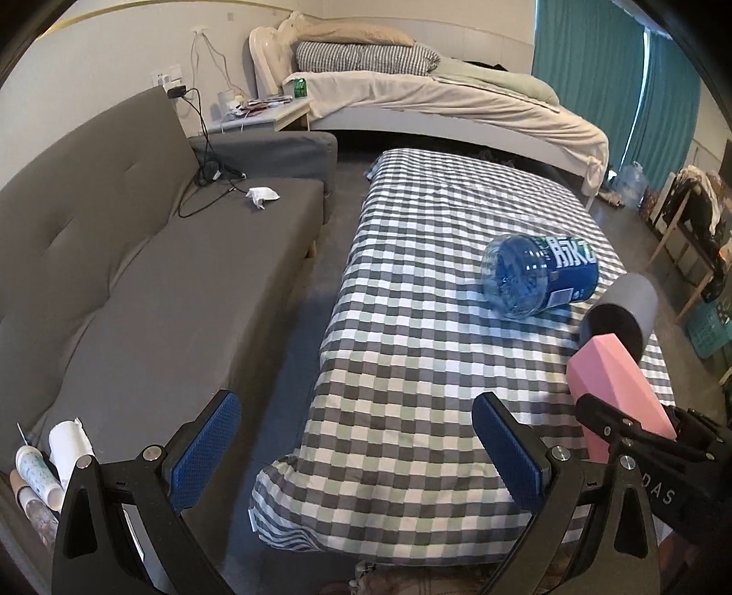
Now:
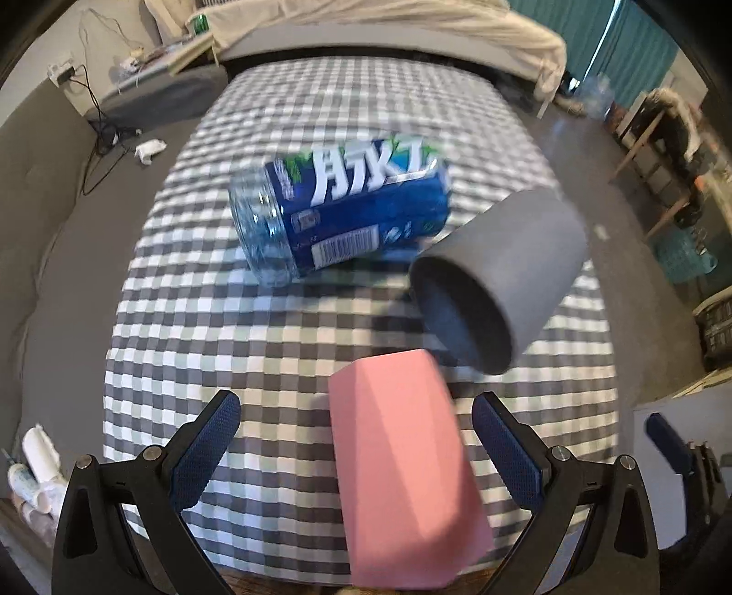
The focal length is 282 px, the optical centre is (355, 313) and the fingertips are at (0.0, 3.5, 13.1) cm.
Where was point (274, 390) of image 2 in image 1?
[514, 389]
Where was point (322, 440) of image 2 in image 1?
[545, 422]
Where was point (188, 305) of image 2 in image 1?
[436, 325]
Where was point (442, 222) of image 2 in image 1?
[592, 291]
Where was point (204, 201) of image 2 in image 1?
[424, 249]
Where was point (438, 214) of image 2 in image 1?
[593, 285]
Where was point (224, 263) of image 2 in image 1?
[459, 300]
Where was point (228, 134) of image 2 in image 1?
[416, 202]
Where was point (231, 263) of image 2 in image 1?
[465, 301]
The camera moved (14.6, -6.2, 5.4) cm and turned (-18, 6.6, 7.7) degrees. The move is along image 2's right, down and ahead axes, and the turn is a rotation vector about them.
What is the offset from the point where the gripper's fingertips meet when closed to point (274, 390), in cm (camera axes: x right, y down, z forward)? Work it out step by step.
Match in image 1: (514, 389)
Lens distortion: too large to triangulate
Depth by eye ~ 14.9 cm
Right of the camera ~ -4.5 cm
Down from the camera ~ 4.3 cm
Offset = (right, down, depth) - fingertips = (-4.5, 4.3, 14.9) - (0.0, 3.5, 13.1) = (-4.5, 0.8, 1.8) cm
Between the fingers? no
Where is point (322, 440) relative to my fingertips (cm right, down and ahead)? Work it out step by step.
Match in image 1: (545, 422)
Lens distortion: too large to triangulate
Depth by eye ~ 14.0 cm
Right of the camera ~ -1.7 cm
Down from the camera ~ 6.8 cm
Offset = (right, down, depth) - fingertips = (-1.7, 6.8, 14.0) - (0.0, 3.5, 13.1) = (-1.7, 3.3, 0.9) cm
Between the fingers? no
